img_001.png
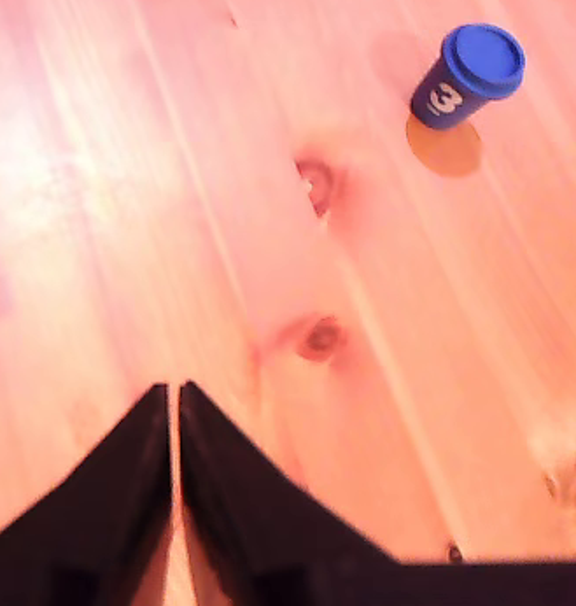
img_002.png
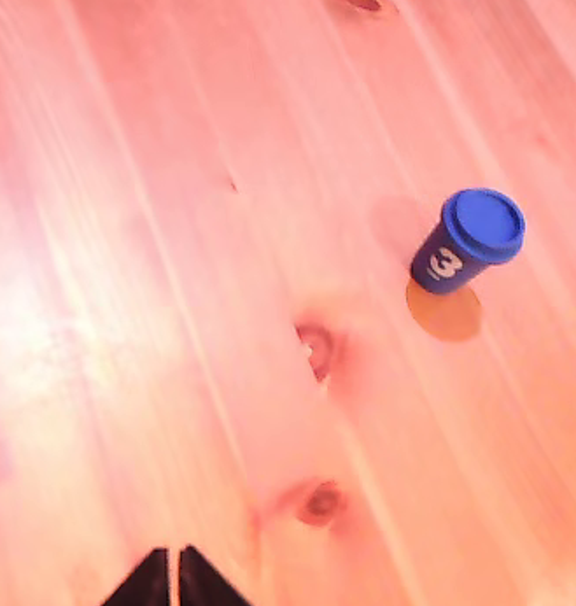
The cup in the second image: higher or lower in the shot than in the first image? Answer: lower
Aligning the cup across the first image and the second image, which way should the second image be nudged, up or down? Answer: up
